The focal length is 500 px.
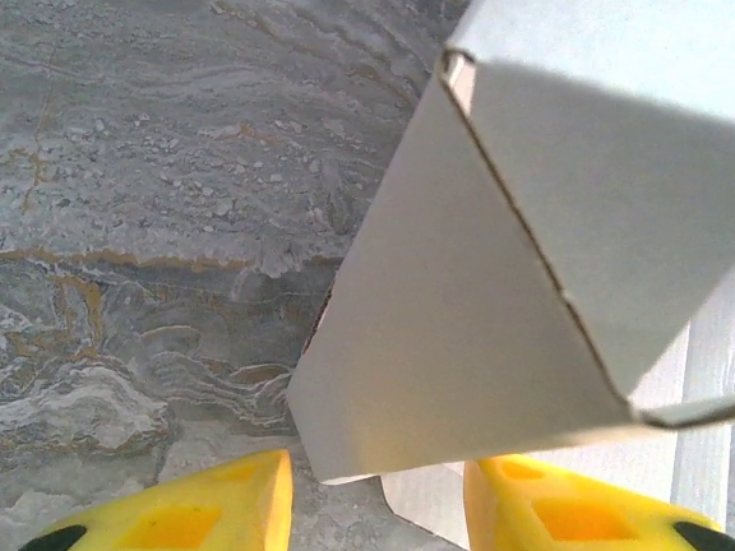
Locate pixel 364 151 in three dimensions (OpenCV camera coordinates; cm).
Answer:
(-0.1, -4.9, 19.7)

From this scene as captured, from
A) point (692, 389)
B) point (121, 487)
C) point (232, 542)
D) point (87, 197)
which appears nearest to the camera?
point (232, 542)

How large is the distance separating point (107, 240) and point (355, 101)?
0.109 m

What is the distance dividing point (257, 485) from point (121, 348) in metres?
0.086

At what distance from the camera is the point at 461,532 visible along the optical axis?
162 mm

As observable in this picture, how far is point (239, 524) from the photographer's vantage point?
6.3cm

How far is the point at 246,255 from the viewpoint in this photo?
16.4 cm

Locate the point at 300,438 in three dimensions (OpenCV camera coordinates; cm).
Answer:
(-2.0, 4.9, 15.0)

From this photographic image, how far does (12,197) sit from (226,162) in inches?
2.48

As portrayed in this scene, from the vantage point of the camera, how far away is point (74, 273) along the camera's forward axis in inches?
5.59

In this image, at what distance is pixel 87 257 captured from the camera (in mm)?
145

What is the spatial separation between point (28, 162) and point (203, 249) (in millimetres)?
55

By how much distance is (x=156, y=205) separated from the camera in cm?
15.7

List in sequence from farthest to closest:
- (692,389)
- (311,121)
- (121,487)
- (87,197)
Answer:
(692,389) → (311,121) → (87,197) → (121,487)

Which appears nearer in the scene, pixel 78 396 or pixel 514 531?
pixel 514 531

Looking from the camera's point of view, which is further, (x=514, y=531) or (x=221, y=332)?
(x=221, y=332)

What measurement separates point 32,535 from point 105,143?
0.366ft

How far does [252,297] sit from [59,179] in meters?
0.067

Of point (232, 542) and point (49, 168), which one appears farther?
point (49, 168)

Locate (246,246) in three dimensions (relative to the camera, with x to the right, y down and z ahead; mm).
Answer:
(-40, -9, 165)

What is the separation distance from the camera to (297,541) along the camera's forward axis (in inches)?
5.58

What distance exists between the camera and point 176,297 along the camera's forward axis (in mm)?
151

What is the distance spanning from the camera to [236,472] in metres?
0.079
